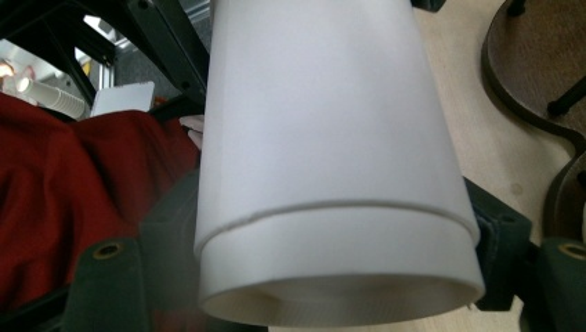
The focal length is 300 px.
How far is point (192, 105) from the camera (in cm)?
43.3
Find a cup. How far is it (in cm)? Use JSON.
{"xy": [325, 139], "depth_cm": 5.5}
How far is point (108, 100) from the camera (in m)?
1.05
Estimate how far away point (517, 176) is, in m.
0.16
